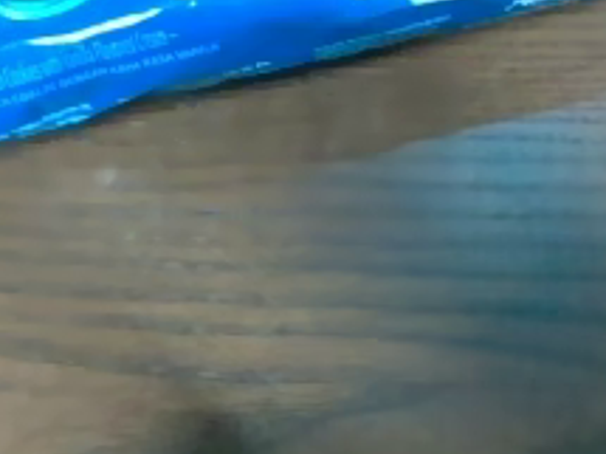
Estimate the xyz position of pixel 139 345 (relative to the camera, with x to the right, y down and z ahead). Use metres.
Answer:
(-0.035, 0.025, 0.195)

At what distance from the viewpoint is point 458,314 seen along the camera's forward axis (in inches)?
7.62

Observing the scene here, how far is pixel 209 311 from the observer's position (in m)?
0.197

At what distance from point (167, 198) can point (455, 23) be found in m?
0.078

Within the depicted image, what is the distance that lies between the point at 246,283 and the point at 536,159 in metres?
0.072

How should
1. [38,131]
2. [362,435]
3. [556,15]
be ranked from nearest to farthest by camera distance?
[362,435], [38,131], [556,15]

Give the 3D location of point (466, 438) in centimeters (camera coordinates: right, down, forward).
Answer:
(3.2, 4.2, 18.2)

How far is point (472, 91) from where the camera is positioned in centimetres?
21.9

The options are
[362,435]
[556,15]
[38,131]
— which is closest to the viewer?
[362,435]

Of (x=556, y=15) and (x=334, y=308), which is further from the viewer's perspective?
(x=556, y=15)

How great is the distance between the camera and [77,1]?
0.190 metres

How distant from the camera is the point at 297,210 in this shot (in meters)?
0.207

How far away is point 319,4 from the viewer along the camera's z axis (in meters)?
0.194

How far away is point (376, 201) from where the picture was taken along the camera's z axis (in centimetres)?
20.7

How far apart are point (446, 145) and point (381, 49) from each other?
0.103 feet

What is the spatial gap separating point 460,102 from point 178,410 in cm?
9.6

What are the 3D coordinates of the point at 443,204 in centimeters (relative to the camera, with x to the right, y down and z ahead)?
(3.1, -0.5, 20.5)

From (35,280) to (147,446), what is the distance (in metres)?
0.047

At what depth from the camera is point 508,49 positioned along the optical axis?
0.733 ft

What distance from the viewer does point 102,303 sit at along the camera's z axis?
0.655ft

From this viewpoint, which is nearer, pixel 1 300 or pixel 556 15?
pixel 1 300

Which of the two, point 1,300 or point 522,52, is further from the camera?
point 522,52
